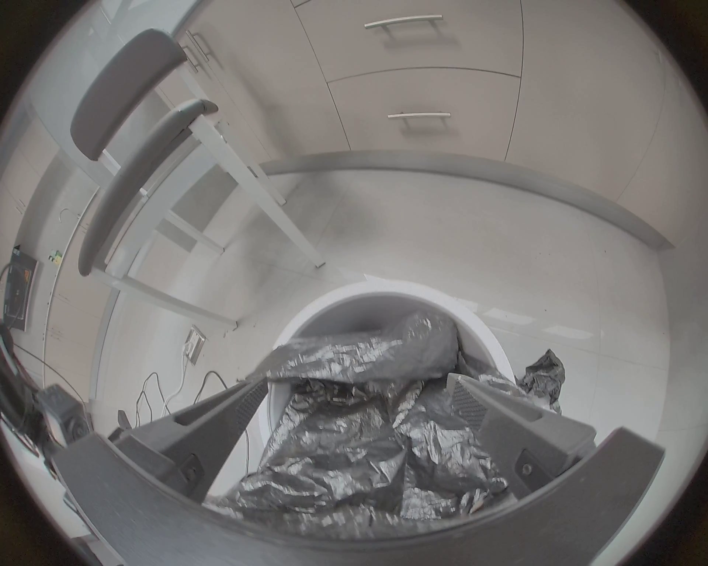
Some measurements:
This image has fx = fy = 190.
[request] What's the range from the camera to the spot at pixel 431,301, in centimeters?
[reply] It's roughly 16.0cm from the lens.
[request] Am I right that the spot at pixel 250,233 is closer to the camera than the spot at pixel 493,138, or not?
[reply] no
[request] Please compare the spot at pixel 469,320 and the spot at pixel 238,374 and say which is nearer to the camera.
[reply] The spot at pixel 469,320.
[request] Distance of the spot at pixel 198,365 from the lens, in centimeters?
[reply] It's about 50.3cm away.
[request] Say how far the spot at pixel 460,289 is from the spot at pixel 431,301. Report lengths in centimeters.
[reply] Roughly 28.1cm in a straight line.
